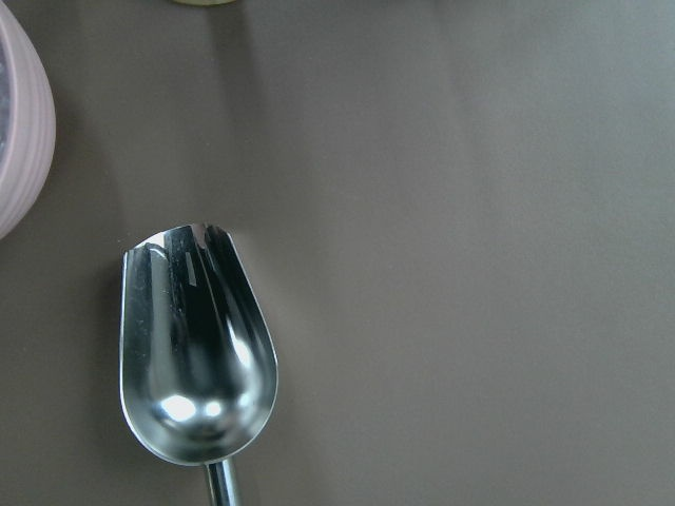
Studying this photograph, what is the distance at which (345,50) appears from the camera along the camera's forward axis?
0.329 m

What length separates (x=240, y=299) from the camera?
1.030ft

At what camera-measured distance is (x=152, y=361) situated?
0.308 m

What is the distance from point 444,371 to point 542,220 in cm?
12.3

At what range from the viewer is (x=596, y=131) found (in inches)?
13.03

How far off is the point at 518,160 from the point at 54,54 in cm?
32.2

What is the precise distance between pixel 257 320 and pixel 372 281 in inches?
3.22

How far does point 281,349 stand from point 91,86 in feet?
0.720

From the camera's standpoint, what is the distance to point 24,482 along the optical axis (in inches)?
13.23

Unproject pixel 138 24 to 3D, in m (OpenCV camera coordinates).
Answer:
(-0.135, -0.153, 0.328)

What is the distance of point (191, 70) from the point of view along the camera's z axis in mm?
329

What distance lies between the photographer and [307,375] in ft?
1.100

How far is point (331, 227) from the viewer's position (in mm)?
332

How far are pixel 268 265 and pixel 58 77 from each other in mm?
190

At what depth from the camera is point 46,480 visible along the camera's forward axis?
1.102 feet

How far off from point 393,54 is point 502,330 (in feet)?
0.663

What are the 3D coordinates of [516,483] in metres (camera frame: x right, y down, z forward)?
(0.123, 0.161, 0.338)

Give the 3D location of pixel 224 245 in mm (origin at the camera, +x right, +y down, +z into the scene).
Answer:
(-75, -4, 320)
